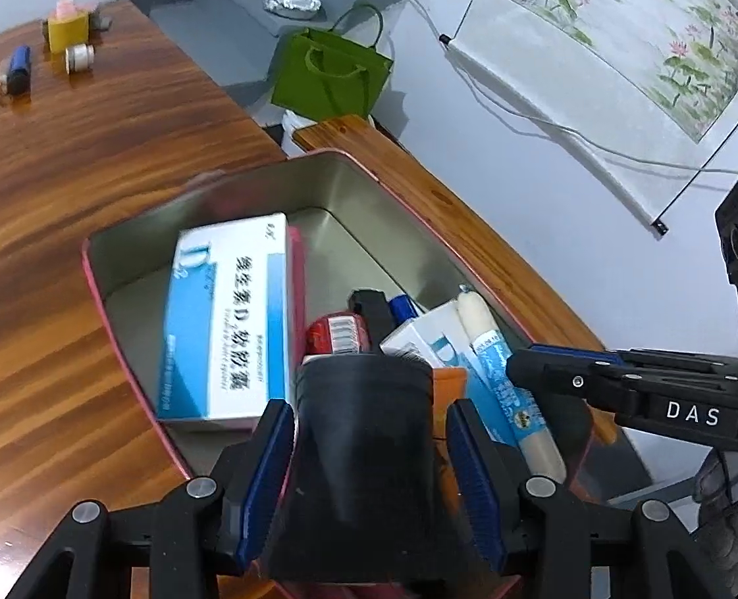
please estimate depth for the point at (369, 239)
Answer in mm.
Roughly 282 millimeters from the viewpoint.
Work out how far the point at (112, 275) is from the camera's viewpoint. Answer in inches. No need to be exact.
Maybe 8 inches.
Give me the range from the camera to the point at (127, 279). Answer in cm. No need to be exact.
About 21 centimeters from the camera.
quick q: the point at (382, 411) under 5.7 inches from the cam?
yes
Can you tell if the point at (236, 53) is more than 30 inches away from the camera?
yes
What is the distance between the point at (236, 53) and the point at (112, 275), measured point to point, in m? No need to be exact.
approx 1.33 meters
